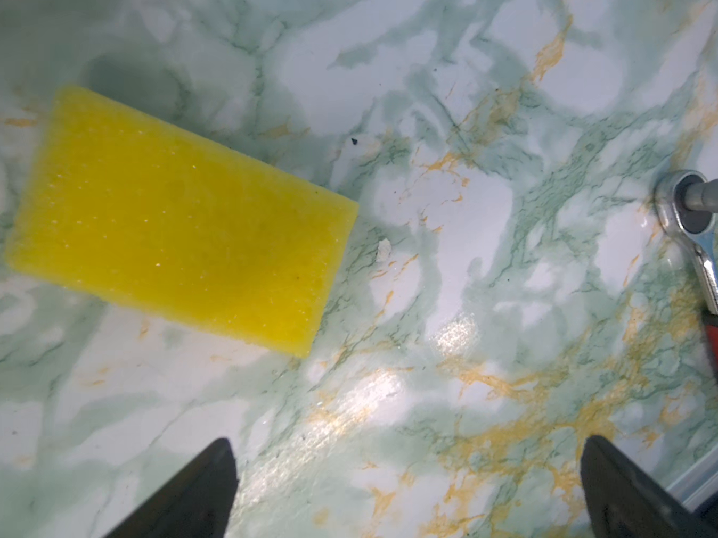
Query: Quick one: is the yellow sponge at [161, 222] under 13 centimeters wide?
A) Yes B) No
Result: A)
